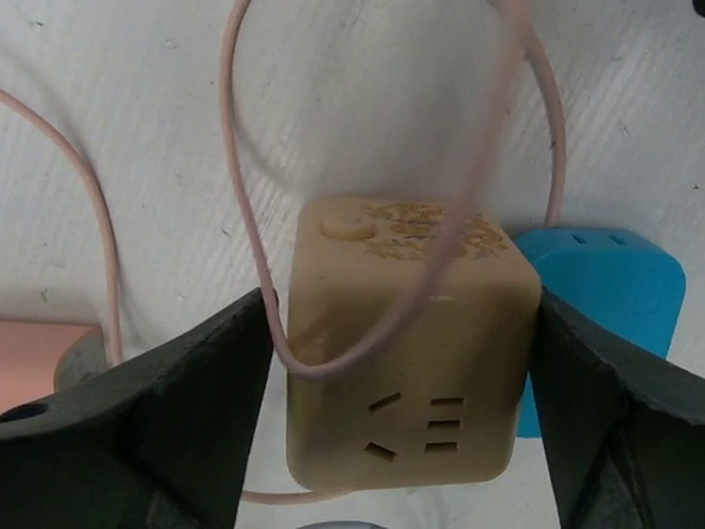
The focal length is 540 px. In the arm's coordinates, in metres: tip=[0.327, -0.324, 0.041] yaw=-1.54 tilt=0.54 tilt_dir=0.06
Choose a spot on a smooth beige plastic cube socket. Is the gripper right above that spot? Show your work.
Smooth beige plastic cube socket: pixel (426, 414)
Where the gripper would land: (400, 289)
Error right in the image ≈ 0.008 m
Error up in the image ≈ -0.015 m
Image right, in the arm's axes = (cos(yaw), sin(yaw)) = (cos(-1.54), sin(-1.54)) = (0.031, -1.000)
Image up, in the arm's axes = (-sin(yaw), cos(yaw)) = (1.000, 0.031)
Move = error right × image right + error up × image up = 0.008 × (0.031, -1.000) + (-0.015) × (1.000, 0.031) = (-0.015, -0.008) m
Target = tip + move = (0.327, -0.324) + (-0.015, -0.008) = (0.312, -0.332) m
Distance to move = √((-0.015)² + (-0.008)²) = 0.017 m
Lined up (within 0.02 m)? 0.017 < 0.02, so yes
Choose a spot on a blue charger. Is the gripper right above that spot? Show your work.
Blue charger: pixel (618, 278)
Where the gripper would land: (400, 289)
Error right in the image ≈ 0.062 m
Error up in the image ≈ 0.001 m
Image right, in the arm's axes = (cos(yaw), sin(yaw)) = (cos(-1.54), sin(-1.54)) = (0.031, -1.000)
Image up, in the arm's axes = (-sin(yaw), cos(yaw)) = (1.000, 0.031)
Move = error right × image right + error up × image up = 0.062 × (0.031, -1.000) + 0.001 × (1.000, 0.031) = (0.003, -0.062) m
Target = tip + move = (0.327, -0.324) + (0.003, -0.062) = (0.330, -0.386) m
Distance to move = √(0.003² + (-0.062)²) = 0.062 m
Lined up (within 0.02 m)? 0.062 ≥ 0.02, so no
